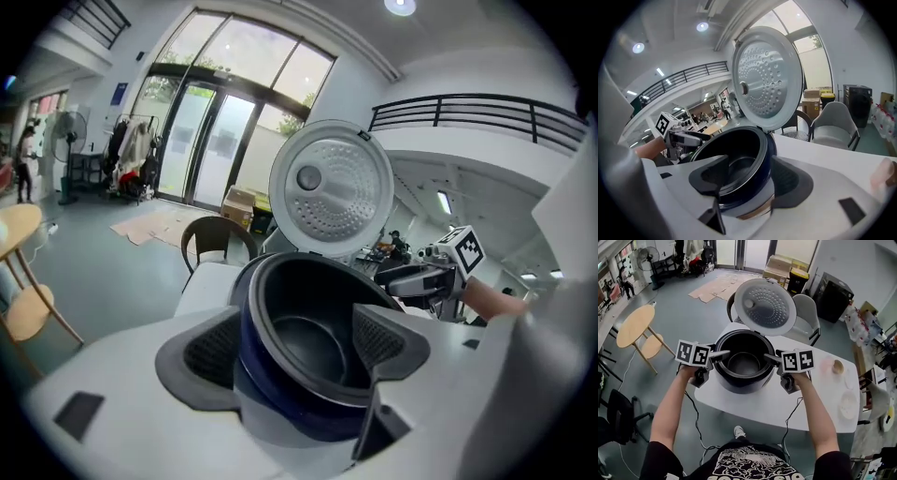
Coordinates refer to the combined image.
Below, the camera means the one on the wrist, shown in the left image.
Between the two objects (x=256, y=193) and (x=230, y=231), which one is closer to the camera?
(x=230, y=231)

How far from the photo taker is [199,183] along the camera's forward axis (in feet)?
11.125

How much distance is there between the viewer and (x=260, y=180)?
3.919 m

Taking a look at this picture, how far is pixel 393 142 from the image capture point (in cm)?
265.9

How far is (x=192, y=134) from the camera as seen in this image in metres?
2.738

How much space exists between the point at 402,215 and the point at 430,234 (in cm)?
234.0

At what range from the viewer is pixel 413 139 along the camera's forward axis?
7.223 ft

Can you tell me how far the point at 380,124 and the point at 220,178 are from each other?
16.565 feet

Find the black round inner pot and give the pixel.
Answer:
(308, 338)

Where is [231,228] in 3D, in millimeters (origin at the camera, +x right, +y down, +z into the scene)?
(-653, -96, 1319)

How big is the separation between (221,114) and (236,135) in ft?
2.490

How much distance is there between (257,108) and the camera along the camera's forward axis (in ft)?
9.770

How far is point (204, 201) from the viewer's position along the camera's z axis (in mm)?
3643

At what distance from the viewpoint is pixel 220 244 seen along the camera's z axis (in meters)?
1.280

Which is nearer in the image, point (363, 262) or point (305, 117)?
point (305, 117)

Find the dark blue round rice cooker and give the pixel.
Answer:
[281, 398]

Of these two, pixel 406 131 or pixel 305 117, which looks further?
pixel 305 117

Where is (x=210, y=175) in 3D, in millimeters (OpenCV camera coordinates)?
(-2470, -1725, 3396)

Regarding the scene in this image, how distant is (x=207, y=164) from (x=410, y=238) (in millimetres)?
10499
